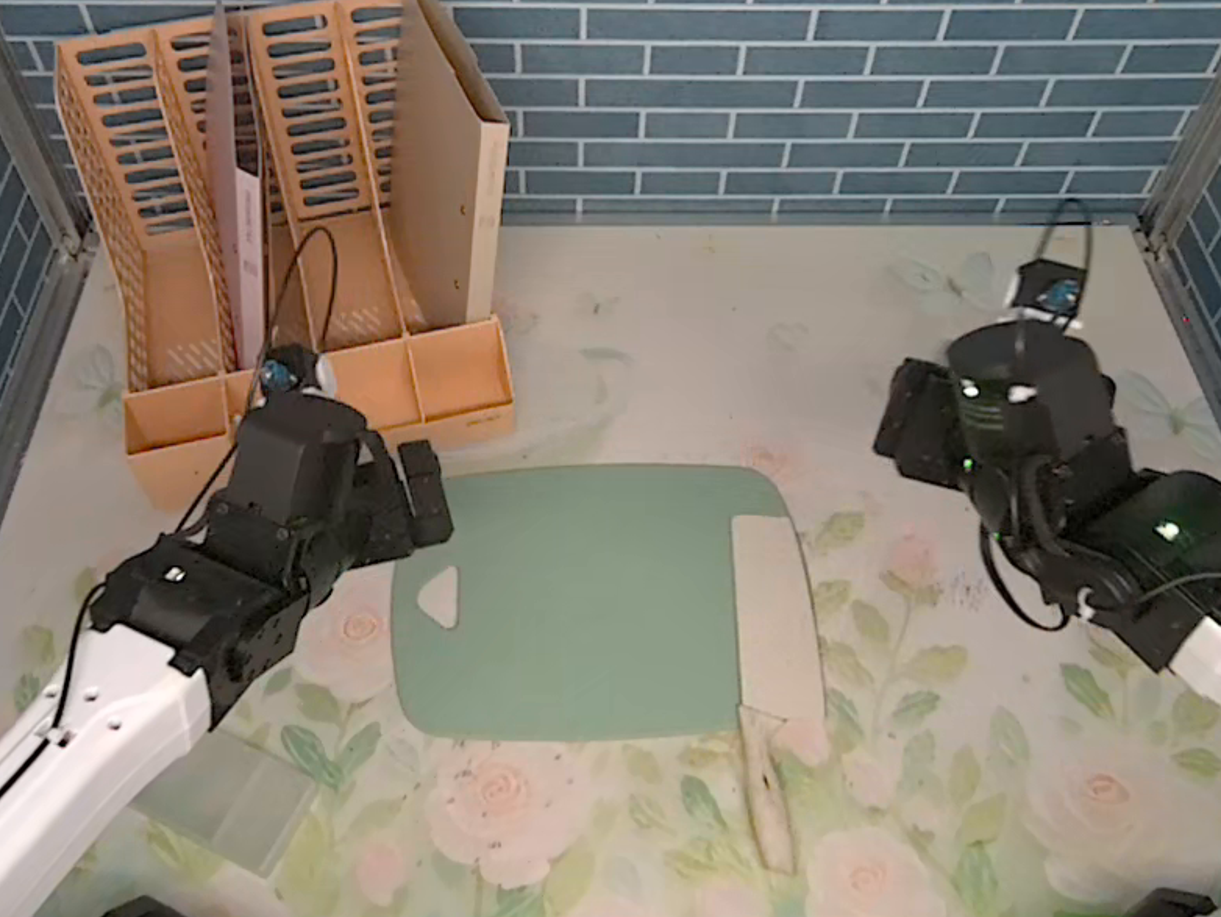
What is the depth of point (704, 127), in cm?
117.6
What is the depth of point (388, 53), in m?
1.106
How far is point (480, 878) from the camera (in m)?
0.820
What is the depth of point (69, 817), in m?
0.477
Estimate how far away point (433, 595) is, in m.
0.959
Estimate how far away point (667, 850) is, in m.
0.834
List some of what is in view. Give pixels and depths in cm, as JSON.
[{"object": "white papers in organizer", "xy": [239, 196], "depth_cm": 86.1}]
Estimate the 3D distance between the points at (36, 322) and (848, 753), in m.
0.903
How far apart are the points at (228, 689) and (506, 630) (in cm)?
39.1
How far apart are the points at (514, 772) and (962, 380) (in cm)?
48.8
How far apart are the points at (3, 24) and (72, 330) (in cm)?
29.7
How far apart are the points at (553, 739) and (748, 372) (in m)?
0.433
